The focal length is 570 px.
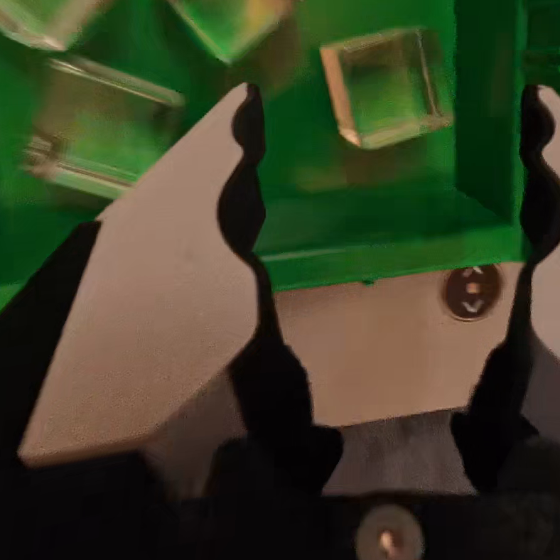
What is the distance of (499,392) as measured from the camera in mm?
283

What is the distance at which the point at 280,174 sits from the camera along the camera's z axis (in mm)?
243

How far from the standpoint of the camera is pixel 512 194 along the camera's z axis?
20.6cm

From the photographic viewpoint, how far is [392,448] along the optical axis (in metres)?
1.44

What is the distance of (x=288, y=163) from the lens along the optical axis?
24.1cm

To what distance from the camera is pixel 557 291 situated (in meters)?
0.07

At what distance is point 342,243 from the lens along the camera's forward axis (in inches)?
8.27

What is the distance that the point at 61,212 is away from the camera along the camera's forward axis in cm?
23.9
